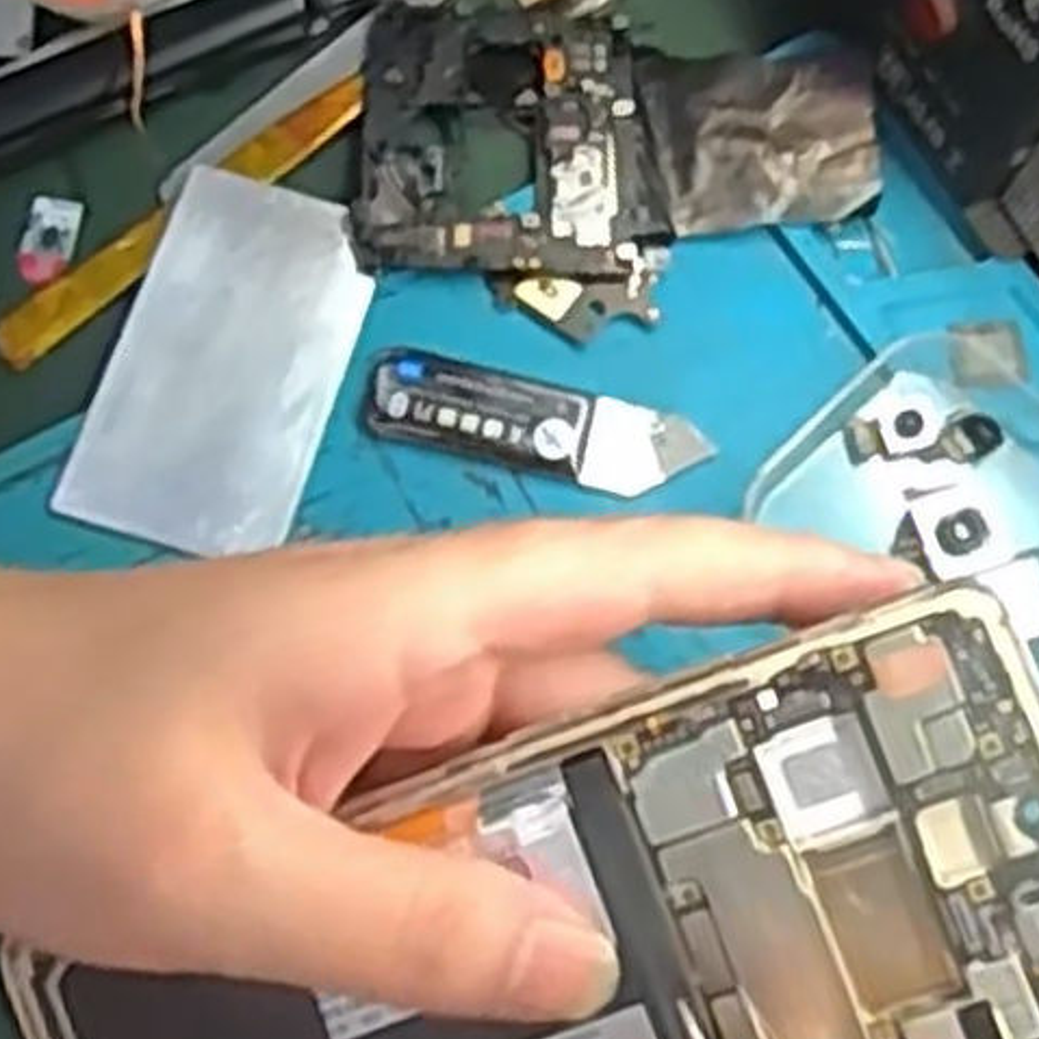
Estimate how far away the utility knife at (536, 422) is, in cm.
31.9
